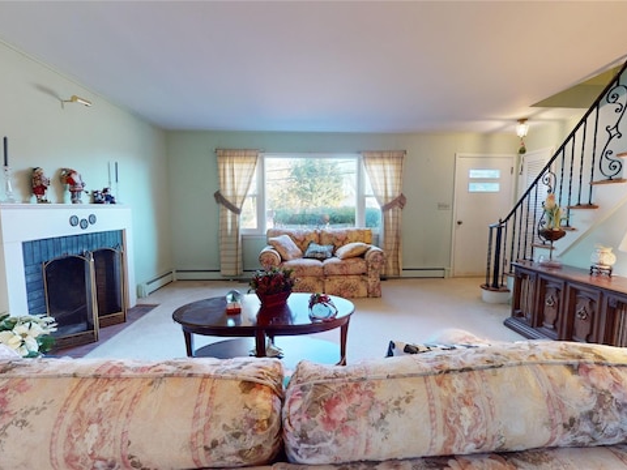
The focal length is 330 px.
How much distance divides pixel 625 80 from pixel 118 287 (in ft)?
16.8

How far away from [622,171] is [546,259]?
1.00 metres

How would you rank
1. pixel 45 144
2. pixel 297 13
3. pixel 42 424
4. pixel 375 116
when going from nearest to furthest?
pixel 42 424 → pixel 297 13 → pixel 45 144 → pixel 375 116

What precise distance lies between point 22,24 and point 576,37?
3.64m

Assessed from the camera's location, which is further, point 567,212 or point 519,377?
point 567,212

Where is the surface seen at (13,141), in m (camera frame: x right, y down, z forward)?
(-2.18, -0.68, 2.42)

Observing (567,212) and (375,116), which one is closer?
(567,212)

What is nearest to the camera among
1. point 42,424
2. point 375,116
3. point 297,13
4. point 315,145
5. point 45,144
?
point 42,424

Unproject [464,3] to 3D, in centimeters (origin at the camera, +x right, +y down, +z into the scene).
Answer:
(86, -132, 185)

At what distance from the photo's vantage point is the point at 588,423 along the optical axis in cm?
64

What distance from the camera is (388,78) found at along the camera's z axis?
9.59ft

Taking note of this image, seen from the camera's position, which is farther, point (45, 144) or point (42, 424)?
point (45, 144)

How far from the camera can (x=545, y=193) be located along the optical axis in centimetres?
440

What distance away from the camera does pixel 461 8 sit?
1895 mm

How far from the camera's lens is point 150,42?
2.29 metres

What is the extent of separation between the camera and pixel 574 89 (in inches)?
149

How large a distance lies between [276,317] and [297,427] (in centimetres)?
159

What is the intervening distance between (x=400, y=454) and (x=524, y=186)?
18.3ft

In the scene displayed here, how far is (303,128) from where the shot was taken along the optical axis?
194 inches

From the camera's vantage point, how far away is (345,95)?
3.36 m

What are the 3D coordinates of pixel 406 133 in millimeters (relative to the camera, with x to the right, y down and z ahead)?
(1485, -1600, 5143)

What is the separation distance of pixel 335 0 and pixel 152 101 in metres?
2.55

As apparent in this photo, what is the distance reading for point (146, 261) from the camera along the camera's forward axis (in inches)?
176
